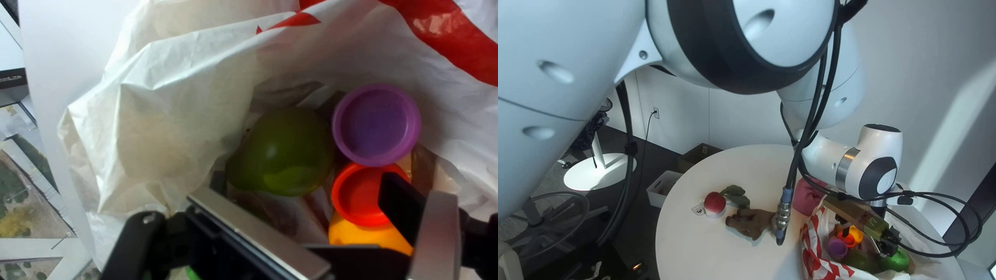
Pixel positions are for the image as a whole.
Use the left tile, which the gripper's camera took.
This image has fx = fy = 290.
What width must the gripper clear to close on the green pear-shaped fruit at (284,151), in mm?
Maybe 65 millimeters.

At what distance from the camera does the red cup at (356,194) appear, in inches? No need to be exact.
The camera is 8 inches from the red cup at (356,194).

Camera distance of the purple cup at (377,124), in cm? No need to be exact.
17 centimeters or so.

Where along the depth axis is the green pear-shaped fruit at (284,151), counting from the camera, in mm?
180 millimeters from the camera.

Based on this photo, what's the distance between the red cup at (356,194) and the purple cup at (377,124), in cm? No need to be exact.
Somewhere around 5 centimeters.

